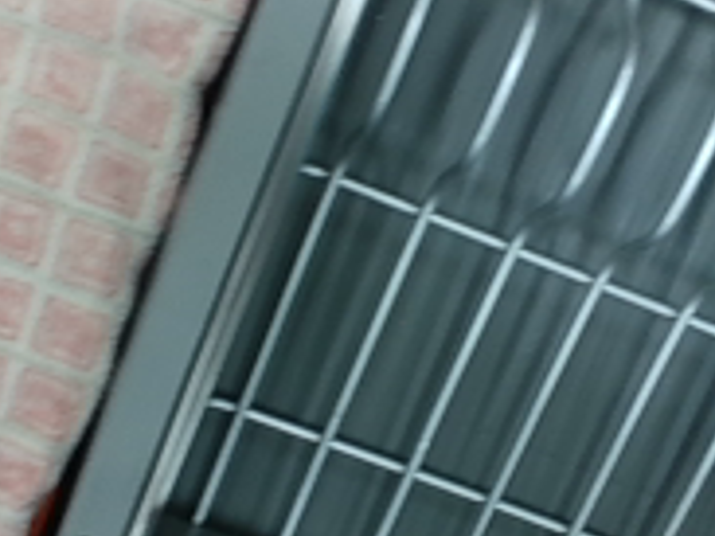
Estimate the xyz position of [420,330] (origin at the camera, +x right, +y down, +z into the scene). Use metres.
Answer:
(0.021, 0.021, 0.405)

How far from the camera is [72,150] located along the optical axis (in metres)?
0.321

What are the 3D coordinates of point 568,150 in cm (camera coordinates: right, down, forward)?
(6.9, -3.8, 39.5)

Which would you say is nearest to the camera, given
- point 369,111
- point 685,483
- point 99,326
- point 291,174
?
point 291,174

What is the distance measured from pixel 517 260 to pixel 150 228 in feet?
0.434

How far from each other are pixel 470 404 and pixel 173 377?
0.133 metres

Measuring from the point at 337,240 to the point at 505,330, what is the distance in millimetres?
66

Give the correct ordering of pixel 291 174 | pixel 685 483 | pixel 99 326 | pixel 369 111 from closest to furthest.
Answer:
1. pixel 291 174
2. pixel 99 326
3. pixel 369 111
4. pixel 685 483

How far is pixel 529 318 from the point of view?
1.332 ft

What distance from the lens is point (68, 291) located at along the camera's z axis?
32.6 cm

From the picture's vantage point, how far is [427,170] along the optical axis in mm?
393

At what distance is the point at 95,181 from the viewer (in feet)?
1.059

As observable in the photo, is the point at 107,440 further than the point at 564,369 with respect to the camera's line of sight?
No

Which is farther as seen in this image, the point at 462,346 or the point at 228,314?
the point at 462,346

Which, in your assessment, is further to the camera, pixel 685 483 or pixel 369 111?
pixel 685 483

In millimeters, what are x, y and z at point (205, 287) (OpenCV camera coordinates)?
(-39, 5, 307)

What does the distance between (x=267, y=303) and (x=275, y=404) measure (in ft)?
0.119

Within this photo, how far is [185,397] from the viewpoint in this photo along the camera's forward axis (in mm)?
314

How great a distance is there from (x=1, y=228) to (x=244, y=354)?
4.10 inches

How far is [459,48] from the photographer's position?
38.4 cm

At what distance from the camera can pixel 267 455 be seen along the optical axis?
40.9cm

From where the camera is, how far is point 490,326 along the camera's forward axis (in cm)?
40.6

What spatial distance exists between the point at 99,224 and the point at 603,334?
180mm
